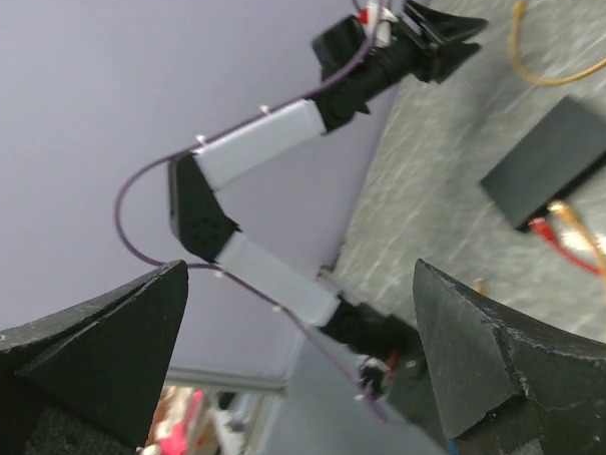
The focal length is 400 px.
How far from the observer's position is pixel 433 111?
0.75 meters

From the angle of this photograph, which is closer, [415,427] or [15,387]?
[15,387]

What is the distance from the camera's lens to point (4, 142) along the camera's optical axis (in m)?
0.65

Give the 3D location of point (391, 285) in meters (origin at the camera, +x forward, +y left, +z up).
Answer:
(0.711, -0.159, -0.104)

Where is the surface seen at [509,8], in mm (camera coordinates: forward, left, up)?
(650, -350, 371)

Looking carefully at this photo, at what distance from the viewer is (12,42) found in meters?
0.63

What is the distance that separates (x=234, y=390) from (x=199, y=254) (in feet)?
1.70

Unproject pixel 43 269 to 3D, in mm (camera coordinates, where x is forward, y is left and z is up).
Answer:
(710, 463, -74)

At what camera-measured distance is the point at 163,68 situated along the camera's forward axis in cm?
72.7

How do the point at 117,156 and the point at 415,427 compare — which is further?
the point at 117,156

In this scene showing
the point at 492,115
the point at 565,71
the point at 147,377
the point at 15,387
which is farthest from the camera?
the point at 492,115

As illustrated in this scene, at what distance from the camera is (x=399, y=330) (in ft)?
2.12

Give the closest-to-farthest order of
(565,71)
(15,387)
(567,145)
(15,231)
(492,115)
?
(15,387) < (567,145) < (565,71) < (492,115) < (15,231)

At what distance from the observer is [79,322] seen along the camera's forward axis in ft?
0.29

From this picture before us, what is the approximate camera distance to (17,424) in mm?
68

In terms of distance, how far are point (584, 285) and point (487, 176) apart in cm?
19.5

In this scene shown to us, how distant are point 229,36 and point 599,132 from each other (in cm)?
63.6

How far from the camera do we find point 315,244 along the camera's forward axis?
3.018 ft

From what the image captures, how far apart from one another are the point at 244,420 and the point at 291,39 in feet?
3.08

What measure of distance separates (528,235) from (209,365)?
2.229 feet

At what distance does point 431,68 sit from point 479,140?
0.14m

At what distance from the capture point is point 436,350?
0.12 metres

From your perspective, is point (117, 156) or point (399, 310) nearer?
point (399, 310)
